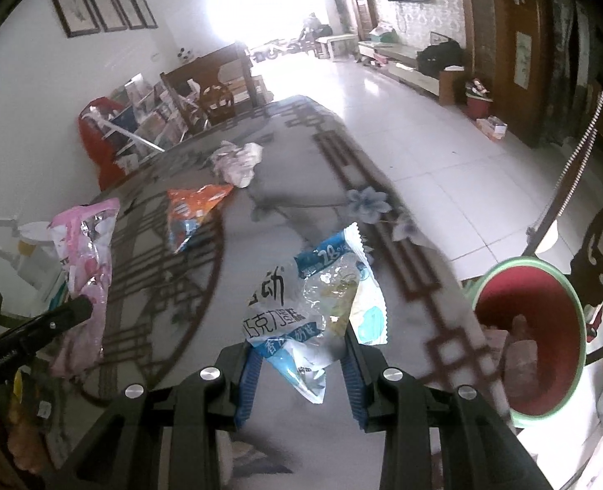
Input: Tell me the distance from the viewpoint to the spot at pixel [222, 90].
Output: Approximately 98.0 cm
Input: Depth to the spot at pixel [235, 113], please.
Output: Approximately 106.5 cm
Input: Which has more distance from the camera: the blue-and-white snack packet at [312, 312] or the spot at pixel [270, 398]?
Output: The spot at pixel [270, 398]
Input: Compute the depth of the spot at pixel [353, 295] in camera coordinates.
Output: Approximately 10.3 cm
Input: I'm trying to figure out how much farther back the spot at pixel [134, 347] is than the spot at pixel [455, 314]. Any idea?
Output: Approximately 6.7 cm
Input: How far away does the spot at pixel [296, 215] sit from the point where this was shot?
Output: Approximately 33.3 cm
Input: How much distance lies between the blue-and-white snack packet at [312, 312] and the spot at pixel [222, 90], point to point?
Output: Approximately 120.9 cm
